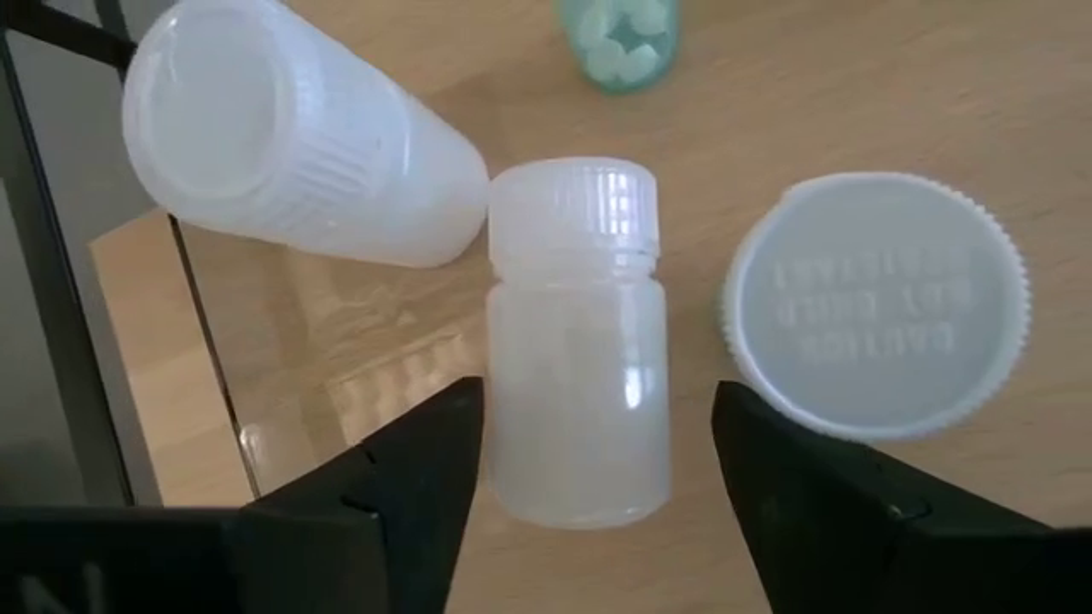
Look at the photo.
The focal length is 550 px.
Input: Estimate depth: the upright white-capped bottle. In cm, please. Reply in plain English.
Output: Estimated at 8.7 centimeters.
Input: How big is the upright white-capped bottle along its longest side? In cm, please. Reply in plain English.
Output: That's around 5.9 centimeters.
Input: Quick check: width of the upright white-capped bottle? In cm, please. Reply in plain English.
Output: I'd put it at 3.1 centimeters.
